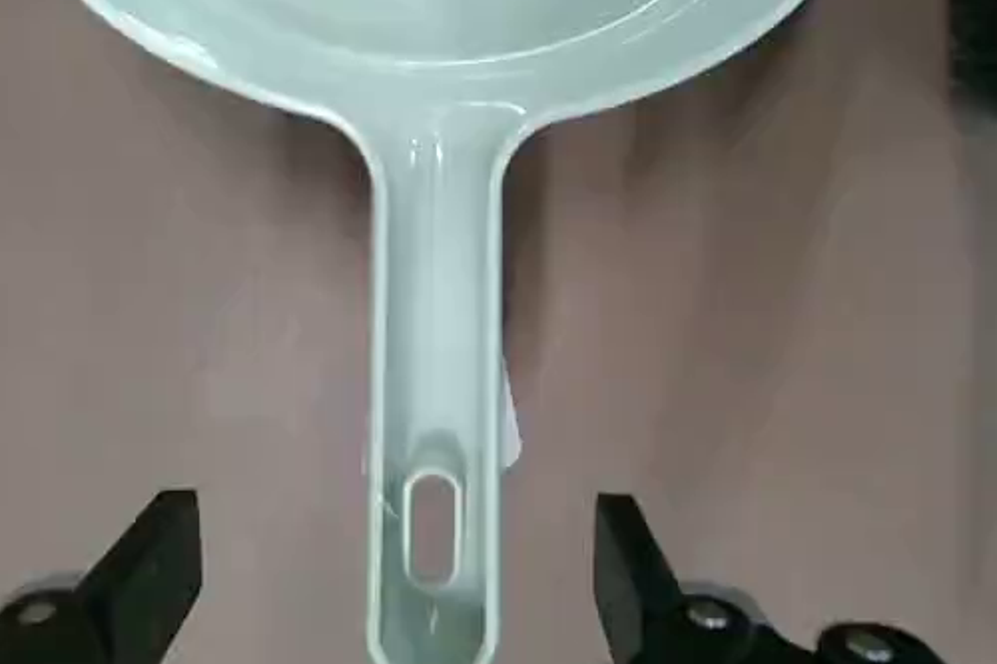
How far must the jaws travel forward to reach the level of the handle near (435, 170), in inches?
Approximately 1.2in
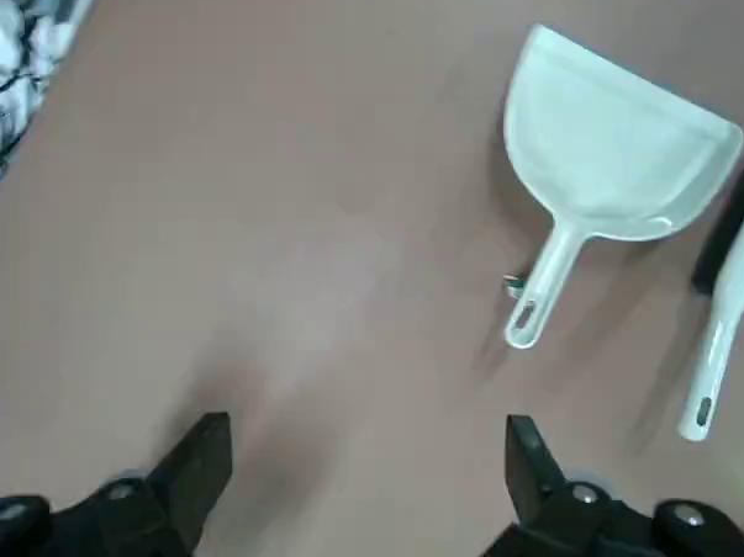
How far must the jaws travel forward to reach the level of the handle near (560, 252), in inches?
Approximately 12.3in
